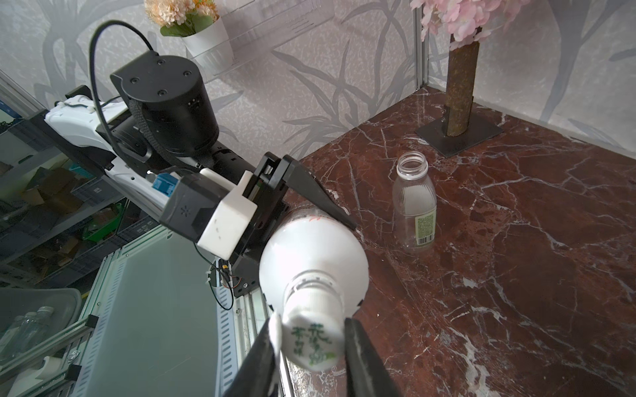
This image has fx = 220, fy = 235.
which one is more distant the point at <496, 232> or the point at <334, 152>
Tell me briefly. The point at <334, 152> is further away.
Which of the point at <214, 174> and the point at <80, 130> is the camera farther from? Tell me briefly. That would be the point at <80, 130>.
farther from camera: the point at <504, 189> or the point at <234, 244>? Tell me briefly. That would be the point at <504, 189>.
